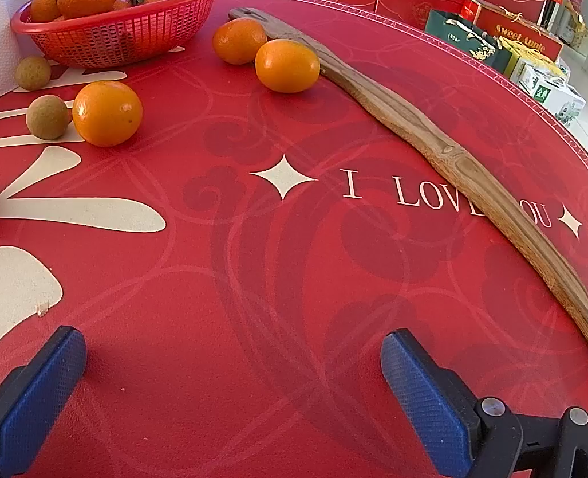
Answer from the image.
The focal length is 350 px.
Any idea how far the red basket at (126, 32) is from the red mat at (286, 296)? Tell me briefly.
approx 18.2 cm
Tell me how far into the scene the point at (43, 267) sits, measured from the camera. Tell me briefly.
About 11.6 cm from the camera.
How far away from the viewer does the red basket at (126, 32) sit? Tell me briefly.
Around 17.1 cm.
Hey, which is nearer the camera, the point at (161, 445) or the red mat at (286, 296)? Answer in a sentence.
It's the point at (161, 445).
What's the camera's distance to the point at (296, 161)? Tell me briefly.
16.8 cm or so.
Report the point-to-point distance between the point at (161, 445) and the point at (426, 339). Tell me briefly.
Just about 10.1 cm.
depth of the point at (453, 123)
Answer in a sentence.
The camera is 21.5 cm from the point at (453, 123).
